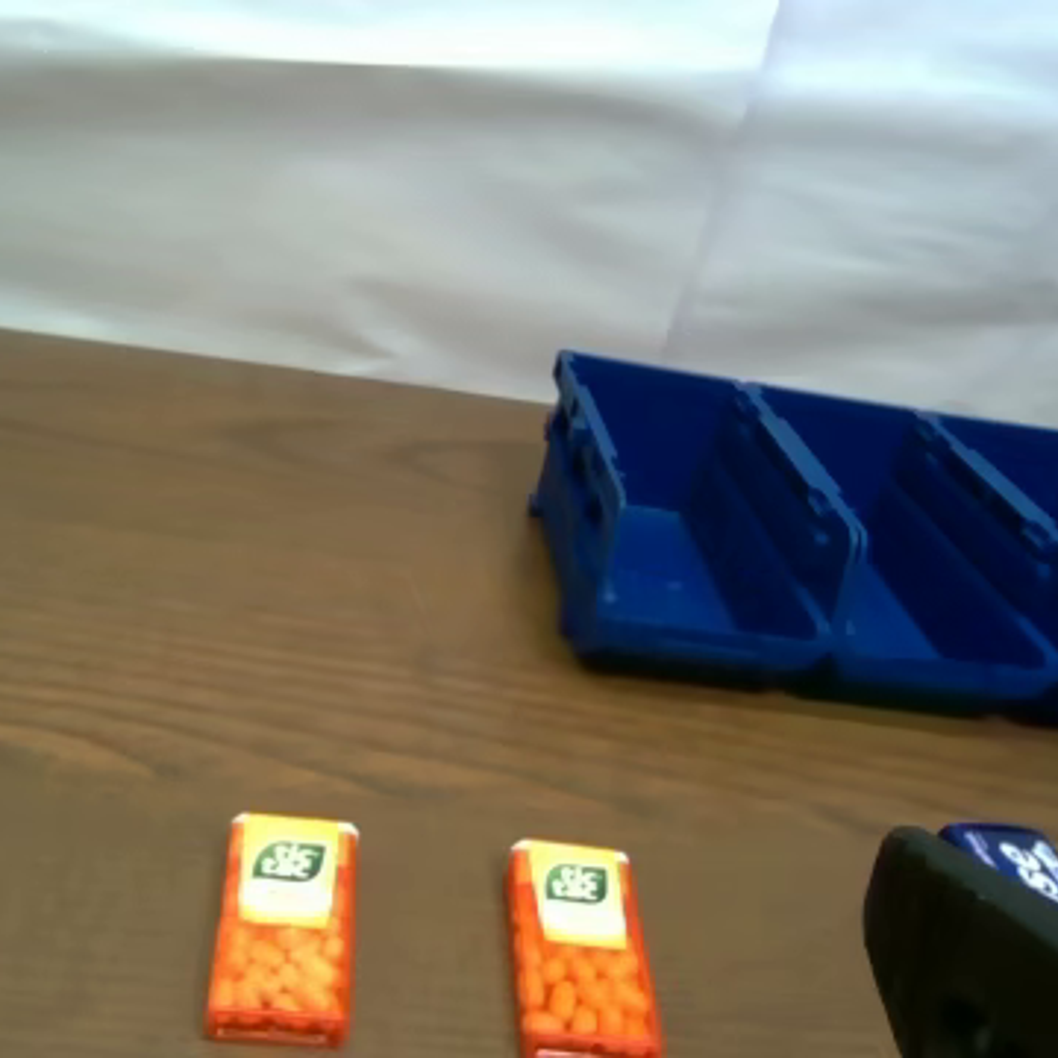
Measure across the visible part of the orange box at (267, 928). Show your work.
Real size ≈ 3.7 cm
Opposite edges: (219, 925), (351, 934)
Apparent size = √((351 − 219)² + (934 − 925)²) = 132 px
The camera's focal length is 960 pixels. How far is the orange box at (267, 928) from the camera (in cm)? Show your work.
Distance = focal length × real size / apparent size = 960 × 3.7 / 132 = 26.9 cm
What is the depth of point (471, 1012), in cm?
26.4
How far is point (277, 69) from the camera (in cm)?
51.9
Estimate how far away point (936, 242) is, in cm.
56.9
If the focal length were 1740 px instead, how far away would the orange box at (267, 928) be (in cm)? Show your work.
Distance = focal length × real size / apparent size = 1740 × 3.7 / 132 = 48.8 cm
